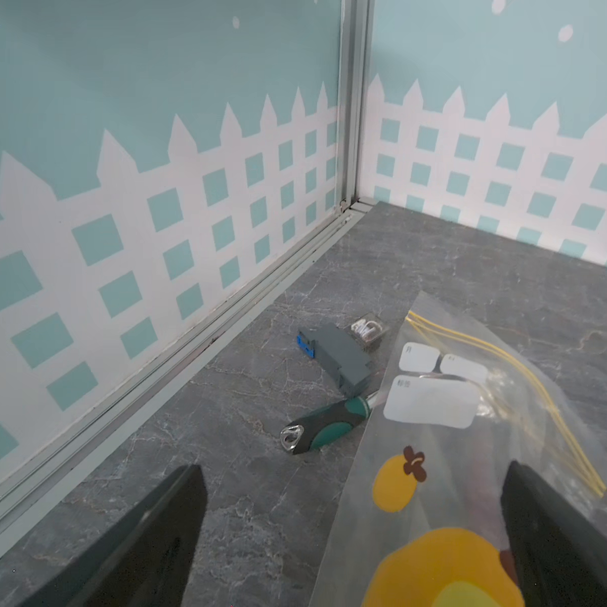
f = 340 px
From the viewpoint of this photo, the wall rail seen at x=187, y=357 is 302 millimeters away.
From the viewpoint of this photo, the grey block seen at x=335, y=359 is 266 millimeters away.
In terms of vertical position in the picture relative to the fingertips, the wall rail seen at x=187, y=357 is further up.
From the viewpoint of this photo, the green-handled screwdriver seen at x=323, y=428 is 228 millimeters away.
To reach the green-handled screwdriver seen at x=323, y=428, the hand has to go left.
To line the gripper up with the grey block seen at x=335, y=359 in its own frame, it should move 12 millimeters to the left and 75 millimeters down.
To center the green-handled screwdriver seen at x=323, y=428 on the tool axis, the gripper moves 18 millimeters to the left and 90 millimeters down.
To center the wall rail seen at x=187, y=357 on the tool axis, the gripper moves 145 millimeters to the left and 95 millimeters down.
